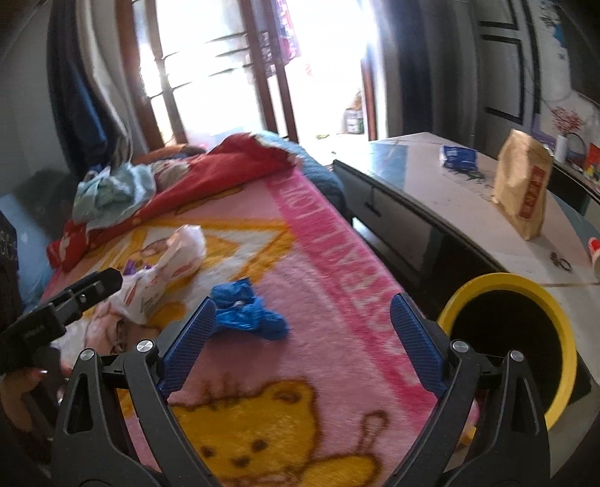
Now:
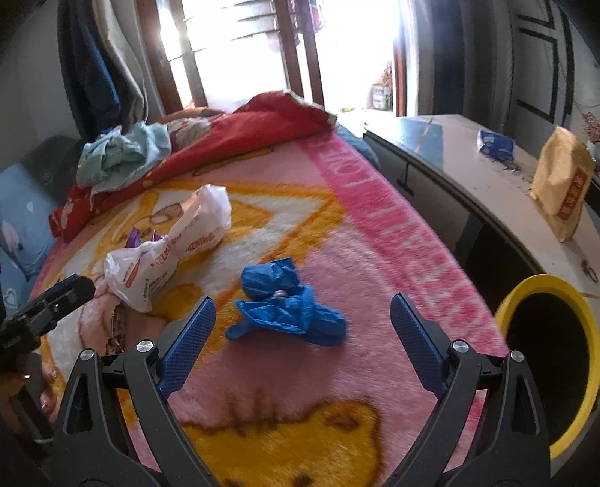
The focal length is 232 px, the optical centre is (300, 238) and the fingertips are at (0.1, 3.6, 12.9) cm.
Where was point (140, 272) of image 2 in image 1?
[137, 293]
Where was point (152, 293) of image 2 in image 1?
[147, 309]
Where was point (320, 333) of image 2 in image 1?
[268, 330]
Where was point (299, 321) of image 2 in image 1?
[250, 321]
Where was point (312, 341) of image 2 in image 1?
[263, 336]
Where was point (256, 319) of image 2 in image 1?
[221, 321]
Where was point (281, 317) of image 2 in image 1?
[238, 319]
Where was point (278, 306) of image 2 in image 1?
[237, 311]
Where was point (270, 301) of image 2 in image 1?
[231, 308]
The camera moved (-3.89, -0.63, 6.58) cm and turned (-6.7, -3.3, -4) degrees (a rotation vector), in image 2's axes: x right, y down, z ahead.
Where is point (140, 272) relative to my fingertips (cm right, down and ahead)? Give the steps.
Match in image 1: (137, 293)
Lens distortion: too large to triangulate
Depth by eye ≈ 18.8 cm
Right of the camera ≈ -15.9 cm
Down from the camera ≈ 3.3 cm
Offset = (right, down, depth) - fingertips = (-15.9, 3.3, 18.8) - (0.1, 3.6, 12.9) = (-16.0, -0.3, 5.9) cm
Between the fingers? no
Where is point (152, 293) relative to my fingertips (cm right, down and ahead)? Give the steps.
Match in image 1: (147, 309)
Lens distortion: too large to triangulate
Depth by eye ≈ 19.6 cm
Right of the camera ≈ -14.9 cm
Down from the camera ≈ 5.5 cm
Offset = (right, down, depth) - fingertips = (-14.9, 5.5, 19.6) - (0.1, 3.6, 12.9) = (-15.0, 1.9, 6.7) cm
Between the fingers? no
